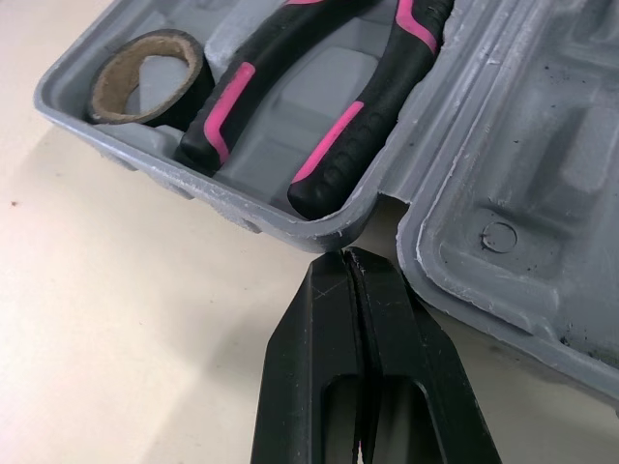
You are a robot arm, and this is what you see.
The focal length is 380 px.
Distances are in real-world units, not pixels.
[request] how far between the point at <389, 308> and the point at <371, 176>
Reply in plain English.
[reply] Going straight from the point at <389, 308> to the point at <371, 176> covers 1.2 in.
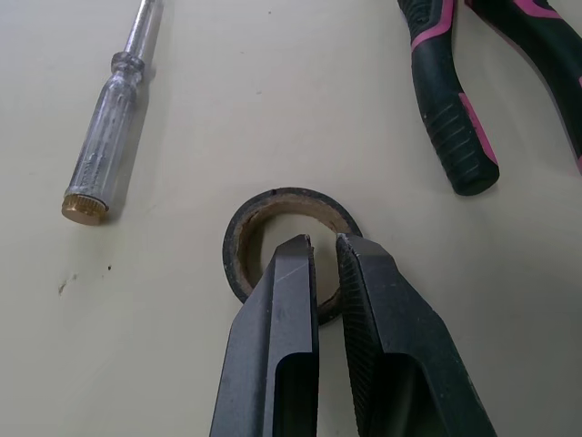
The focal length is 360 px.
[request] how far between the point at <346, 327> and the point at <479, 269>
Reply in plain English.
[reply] Going straight from the point at <346, 327> to the point at <479, 269> covers 2.0 in.
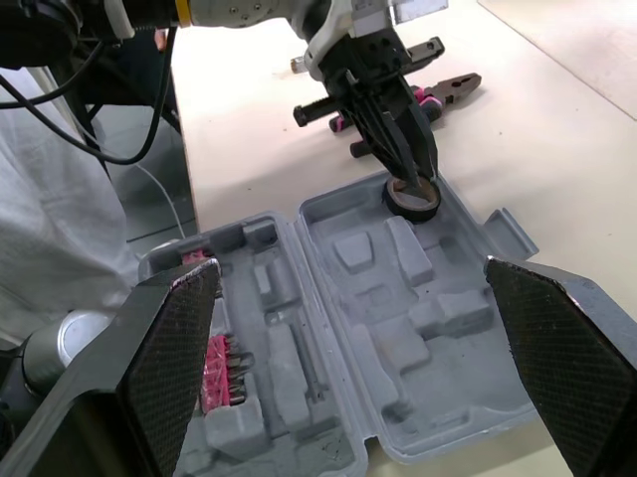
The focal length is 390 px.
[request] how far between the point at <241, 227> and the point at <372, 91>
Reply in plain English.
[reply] Going straight from the point at <241, 227> to the point at <372, 91> covers 5.6 in.
